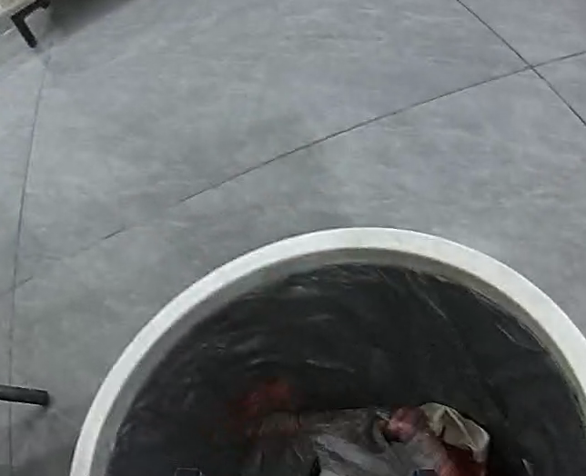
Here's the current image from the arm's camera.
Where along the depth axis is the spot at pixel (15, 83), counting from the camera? 120.3 centimeters
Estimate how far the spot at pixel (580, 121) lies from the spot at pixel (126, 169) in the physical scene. 62.0 centimeters
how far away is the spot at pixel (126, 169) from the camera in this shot 80.8 centimeters
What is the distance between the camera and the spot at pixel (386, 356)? 29.6 centimeters
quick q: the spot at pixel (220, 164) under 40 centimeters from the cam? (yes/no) no
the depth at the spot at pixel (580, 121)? 60.0 centimeters
